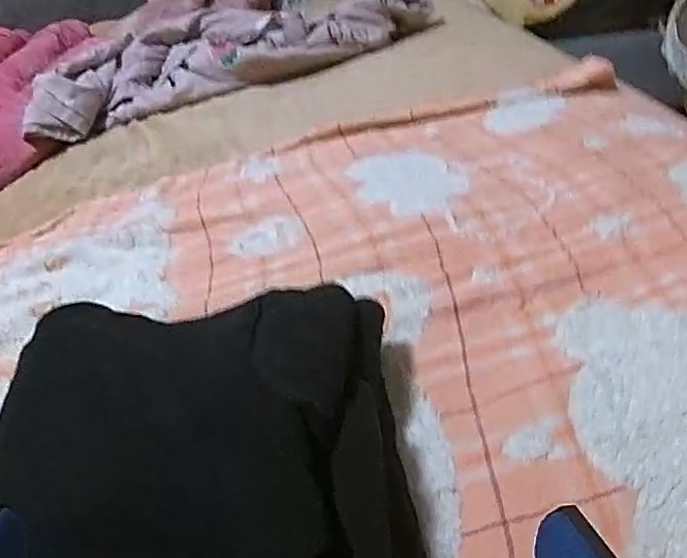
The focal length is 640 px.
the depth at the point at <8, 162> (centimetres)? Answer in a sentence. From where the picture was taken, the point at <8, 162> is about 94.8 cm away.
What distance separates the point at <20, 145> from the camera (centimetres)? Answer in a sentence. Along the camera's viewing axis, the point at <20, 145> is 97.1 cm out.
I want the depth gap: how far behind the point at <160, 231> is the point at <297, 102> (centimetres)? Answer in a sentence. The extra depth of the point at <297, 102> over the point at <160, 231> is 28.0 cm.
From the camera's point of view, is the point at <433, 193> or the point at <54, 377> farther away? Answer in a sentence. Comparing the point at <433, 193> and the point at <54, 377>, the more distant object is the point at <433, 193>.
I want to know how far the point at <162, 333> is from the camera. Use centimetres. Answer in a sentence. The point at <162, 333> sits 32.6 cm from the camera.
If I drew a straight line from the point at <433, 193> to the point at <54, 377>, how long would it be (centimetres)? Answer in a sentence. As the crow flies, the point at <433, 193> to the point at <54, 377> is 31.7 cm.
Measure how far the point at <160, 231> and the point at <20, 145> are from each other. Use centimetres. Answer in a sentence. distance from the point at <160, 231> to the point at <20, 145> is roughly 60.4 cm
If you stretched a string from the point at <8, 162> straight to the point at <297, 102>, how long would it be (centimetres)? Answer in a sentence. A straight line from the point at <8, 162> to the point at <297, 102> would be 51.1 cm long.
